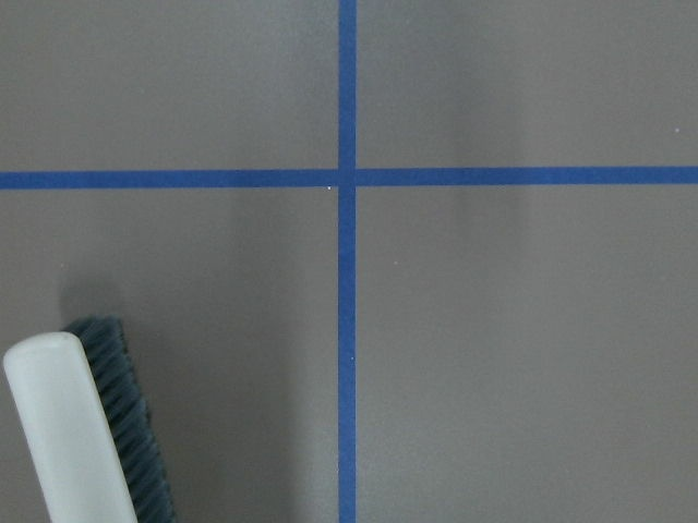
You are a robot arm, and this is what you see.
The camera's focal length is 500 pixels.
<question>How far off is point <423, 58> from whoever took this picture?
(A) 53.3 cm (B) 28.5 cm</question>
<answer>B</answer>
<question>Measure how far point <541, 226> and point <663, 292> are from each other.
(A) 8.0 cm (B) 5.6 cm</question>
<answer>A</answer>
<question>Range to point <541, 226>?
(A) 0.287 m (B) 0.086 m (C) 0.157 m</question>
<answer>A</answer>
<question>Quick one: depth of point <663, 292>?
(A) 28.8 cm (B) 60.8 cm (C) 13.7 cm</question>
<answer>A</answer>
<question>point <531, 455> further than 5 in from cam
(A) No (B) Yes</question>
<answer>B</answer>
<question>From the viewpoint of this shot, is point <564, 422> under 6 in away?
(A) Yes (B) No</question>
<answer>B</answer>
